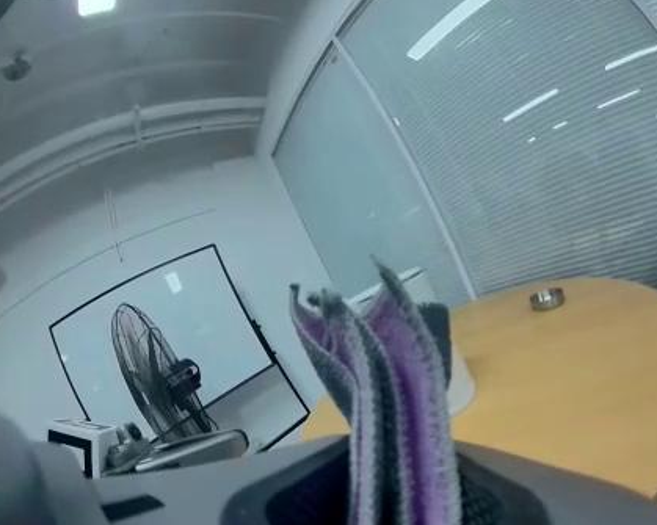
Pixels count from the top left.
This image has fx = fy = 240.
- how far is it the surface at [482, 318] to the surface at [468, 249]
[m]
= 0.379
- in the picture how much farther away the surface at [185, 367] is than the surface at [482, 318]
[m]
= 0.300
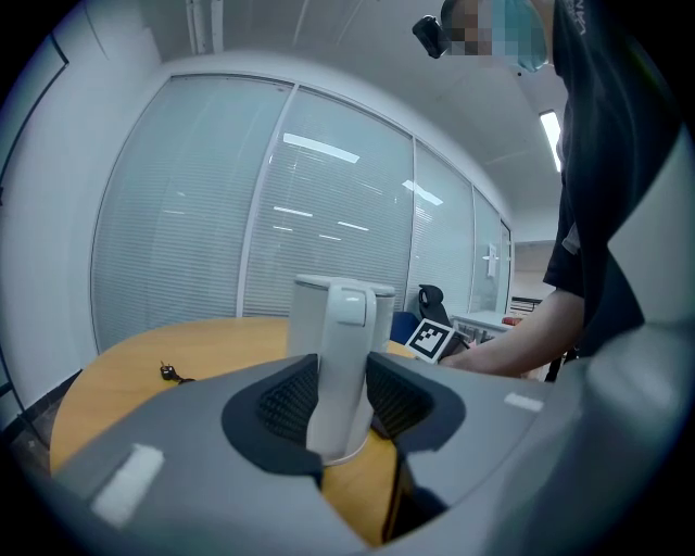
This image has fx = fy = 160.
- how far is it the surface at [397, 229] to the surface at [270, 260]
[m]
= 0.881
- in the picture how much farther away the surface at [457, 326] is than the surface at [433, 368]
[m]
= 1.428
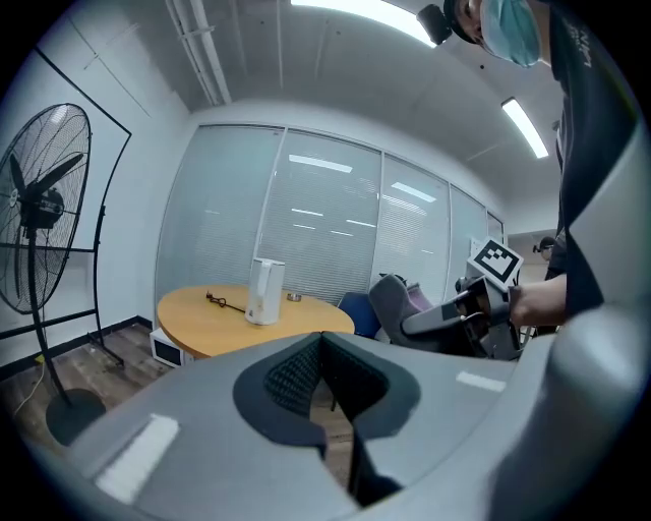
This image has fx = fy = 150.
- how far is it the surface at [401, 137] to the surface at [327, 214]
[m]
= 1.451
